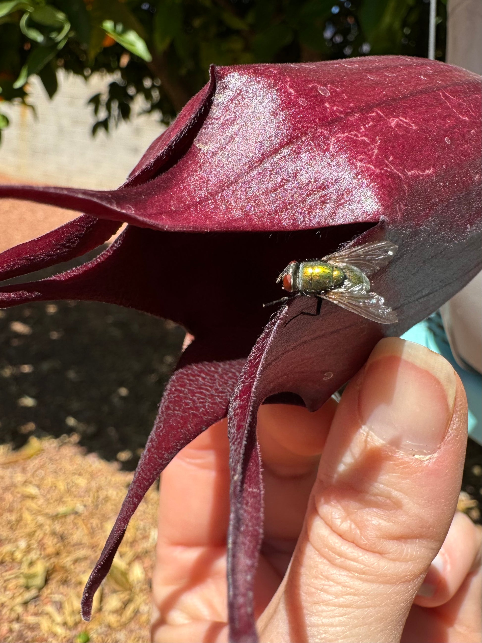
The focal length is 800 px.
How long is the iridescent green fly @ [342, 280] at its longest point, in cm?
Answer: Estimated 1.2 centimetres.
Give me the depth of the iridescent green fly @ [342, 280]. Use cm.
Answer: Approximately 8.2 centimetres.
